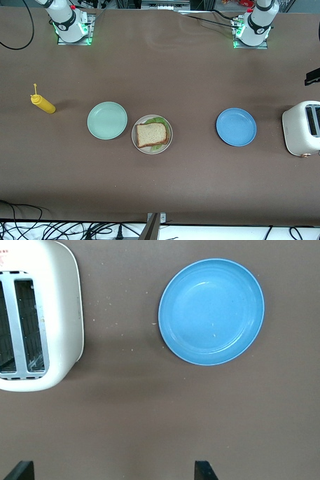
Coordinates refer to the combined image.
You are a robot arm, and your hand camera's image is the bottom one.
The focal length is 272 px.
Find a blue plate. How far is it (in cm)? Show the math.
Location: (211, 311)
Edge pixels: (158, 312), (264, 312)
Apparent span = 264 - 158 = 106 px
Actual span: about 19.8 cm
Depth = focal length * actual span / apparent span = 272 * 19.8 / 106 = 50.8 cm
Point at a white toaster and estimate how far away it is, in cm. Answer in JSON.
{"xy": [22, 311], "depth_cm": 37.9}
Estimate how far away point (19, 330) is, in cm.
37.6
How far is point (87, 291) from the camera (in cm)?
51.3
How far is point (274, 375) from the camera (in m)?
0.567
